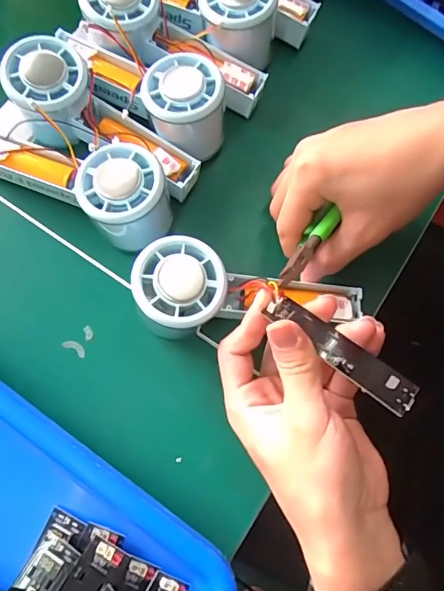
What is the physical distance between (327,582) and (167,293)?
0.576 feet

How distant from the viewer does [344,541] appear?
233 millimetres

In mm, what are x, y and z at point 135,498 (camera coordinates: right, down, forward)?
(-50, 118, 265)

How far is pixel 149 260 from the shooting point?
10.88 inches

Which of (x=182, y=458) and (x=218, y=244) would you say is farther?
(x=218, y=244)

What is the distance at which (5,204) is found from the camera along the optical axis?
0.34 meters

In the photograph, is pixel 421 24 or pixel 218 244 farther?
pixel 421 24

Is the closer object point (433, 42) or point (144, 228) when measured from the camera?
point (144, 228)

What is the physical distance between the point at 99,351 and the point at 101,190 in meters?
0.11

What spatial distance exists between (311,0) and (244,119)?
111 mm

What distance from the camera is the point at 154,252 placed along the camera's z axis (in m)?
0.28

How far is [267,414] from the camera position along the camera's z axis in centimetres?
26.0

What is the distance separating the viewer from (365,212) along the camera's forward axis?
27.4 centimetres

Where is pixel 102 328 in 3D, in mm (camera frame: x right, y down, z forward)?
(-86, 24, 325)

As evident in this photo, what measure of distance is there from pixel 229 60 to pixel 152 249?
17.7 centimetres

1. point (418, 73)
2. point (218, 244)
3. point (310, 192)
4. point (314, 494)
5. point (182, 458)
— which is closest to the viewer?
point (314, 494)

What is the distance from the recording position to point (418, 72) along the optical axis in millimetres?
396

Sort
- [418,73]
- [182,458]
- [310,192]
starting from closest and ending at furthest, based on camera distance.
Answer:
[310,192] → [182,458] → [418,73]

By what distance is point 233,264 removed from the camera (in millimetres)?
355

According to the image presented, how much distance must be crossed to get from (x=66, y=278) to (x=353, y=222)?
207 mm

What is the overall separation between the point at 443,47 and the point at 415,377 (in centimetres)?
29.1

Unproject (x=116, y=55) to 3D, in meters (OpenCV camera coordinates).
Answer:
(-0.081, -0.185, 0.344)

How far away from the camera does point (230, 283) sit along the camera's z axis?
30.1cm
